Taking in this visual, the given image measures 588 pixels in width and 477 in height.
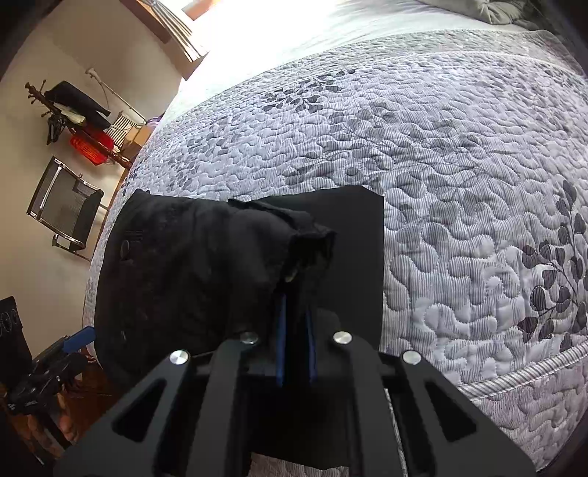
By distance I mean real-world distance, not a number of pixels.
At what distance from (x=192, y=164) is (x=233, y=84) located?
34.1 cm

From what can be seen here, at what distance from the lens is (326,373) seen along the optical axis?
0.200 feet

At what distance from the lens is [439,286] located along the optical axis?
0.469 feet

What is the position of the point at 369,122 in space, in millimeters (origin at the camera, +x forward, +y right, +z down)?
(231, 88, -142)

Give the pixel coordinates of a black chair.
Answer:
(63, 206)

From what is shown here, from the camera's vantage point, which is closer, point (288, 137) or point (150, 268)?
point (150, 268)

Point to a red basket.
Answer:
(89,150)

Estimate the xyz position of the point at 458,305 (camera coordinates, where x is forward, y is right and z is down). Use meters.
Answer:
(0.133, 0.123, 0.048)

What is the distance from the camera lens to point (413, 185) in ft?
0.587

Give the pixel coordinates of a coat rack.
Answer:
[54, 109]

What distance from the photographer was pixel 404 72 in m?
0.249

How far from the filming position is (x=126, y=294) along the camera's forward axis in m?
0.149

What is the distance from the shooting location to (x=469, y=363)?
0.372 feet

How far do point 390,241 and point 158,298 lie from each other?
182mm

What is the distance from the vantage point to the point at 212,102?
51.5cm

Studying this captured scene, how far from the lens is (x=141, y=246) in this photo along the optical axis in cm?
15.1

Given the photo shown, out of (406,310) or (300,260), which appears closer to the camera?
(300,260)

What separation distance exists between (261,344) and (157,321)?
10.5 cm

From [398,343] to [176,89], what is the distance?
8.750 ft

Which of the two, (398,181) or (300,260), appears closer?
(300,260)

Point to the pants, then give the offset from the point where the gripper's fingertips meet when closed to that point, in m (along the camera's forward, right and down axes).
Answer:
[184, 275], offset (0.004, -0.073, -0.015)
